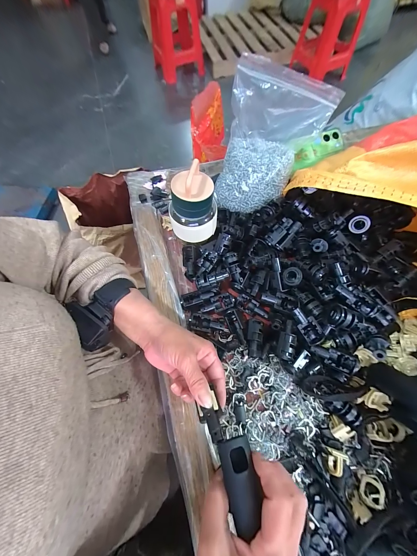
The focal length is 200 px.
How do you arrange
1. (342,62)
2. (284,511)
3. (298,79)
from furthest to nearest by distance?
1. (342,62)
2. (298,79)
3. (284,511)

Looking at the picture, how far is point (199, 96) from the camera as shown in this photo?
61.7 cm

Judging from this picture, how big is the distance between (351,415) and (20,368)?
1.153 ft

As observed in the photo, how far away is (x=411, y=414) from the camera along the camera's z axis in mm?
224

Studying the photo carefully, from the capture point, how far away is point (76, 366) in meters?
0.197

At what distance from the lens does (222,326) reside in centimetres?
30.2

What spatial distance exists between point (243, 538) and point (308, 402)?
0.159m

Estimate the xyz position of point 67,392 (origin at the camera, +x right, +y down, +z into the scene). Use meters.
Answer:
(-0.123, 0.099, 0.176)

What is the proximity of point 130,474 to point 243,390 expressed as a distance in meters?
0.164

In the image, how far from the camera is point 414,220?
14.68 inches

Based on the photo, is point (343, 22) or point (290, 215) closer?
point (290, 215)

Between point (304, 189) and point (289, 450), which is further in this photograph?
point (304, 189)

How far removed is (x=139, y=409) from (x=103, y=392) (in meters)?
0.060

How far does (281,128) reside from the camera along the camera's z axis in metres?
0.326

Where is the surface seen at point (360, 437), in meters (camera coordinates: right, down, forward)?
(0.192, 0.201, 0.256)

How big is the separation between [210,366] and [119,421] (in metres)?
0.125

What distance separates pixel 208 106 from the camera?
2.031 feet

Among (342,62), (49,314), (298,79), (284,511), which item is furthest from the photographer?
(342,62)

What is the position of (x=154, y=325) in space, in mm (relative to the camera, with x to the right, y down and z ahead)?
(-63, 56, 239)

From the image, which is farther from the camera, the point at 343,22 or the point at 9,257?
the point at 343,22

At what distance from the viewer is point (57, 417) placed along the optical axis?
162mm

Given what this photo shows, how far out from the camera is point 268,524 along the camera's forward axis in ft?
0.486

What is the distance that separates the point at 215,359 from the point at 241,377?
6.8 cm
